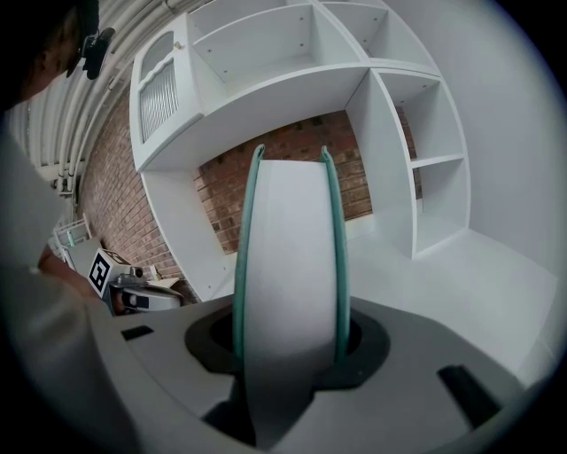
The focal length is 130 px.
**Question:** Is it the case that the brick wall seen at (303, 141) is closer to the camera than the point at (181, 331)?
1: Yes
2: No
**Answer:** 2: No

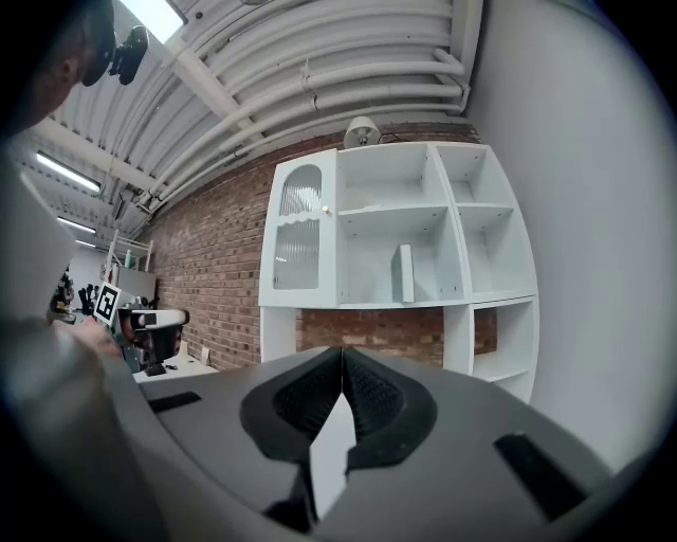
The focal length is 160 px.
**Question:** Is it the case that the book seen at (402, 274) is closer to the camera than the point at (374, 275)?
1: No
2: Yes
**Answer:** 2: Yes

